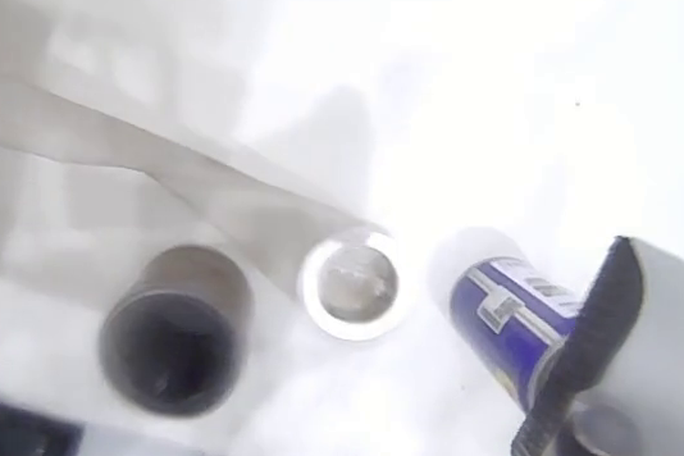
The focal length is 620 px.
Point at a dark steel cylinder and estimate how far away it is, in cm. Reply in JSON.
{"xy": [171, 342], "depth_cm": 22.1}
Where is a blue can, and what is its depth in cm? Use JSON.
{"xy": [507, 309], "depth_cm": 22.5}
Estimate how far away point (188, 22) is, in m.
0.253
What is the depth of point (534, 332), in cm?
20.4
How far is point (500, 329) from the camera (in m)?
0.222
